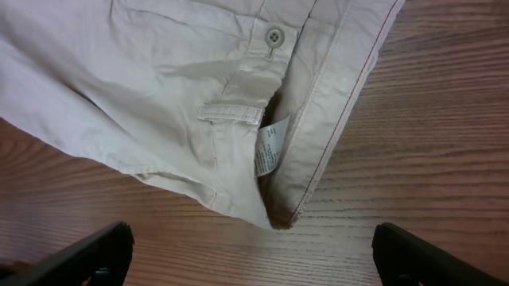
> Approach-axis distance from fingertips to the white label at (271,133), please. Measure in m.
approximately 0.115m
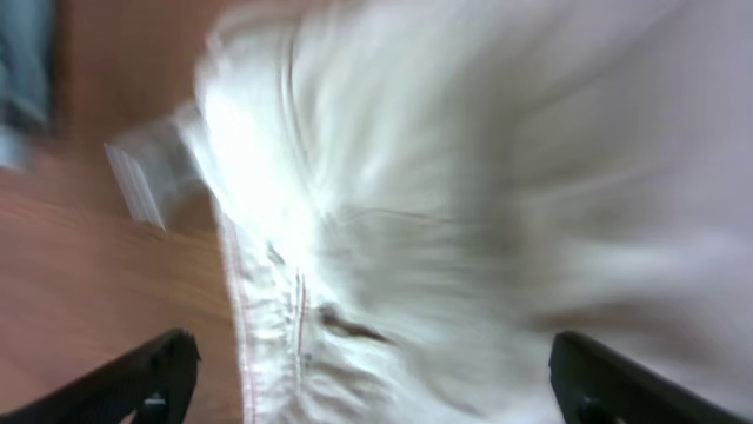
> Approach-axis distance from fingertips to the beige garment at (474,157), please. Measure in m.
approximately 0.120m
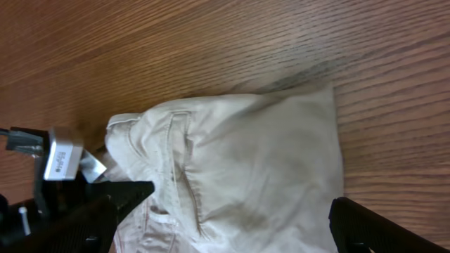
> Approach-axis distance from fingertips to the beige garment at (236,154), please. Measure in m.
approximately 0.146m
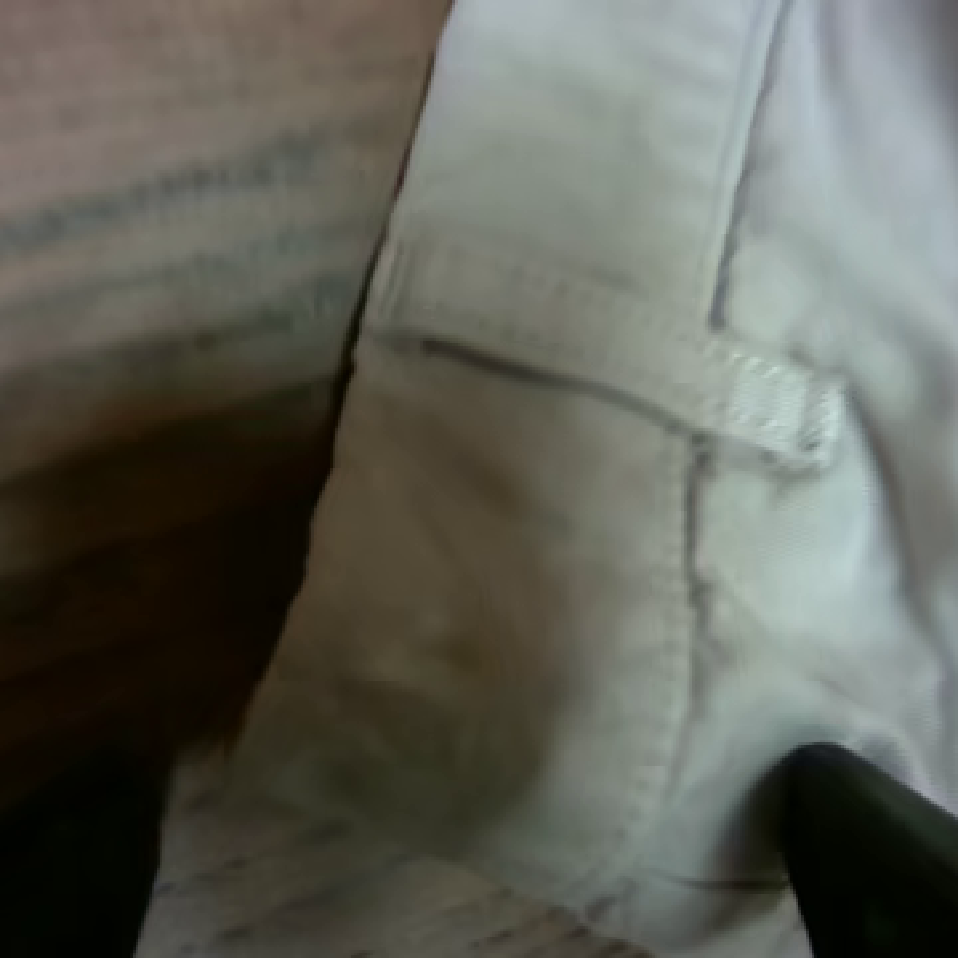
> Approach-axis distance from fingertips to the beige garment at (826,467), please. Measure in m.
approximately 0.013m
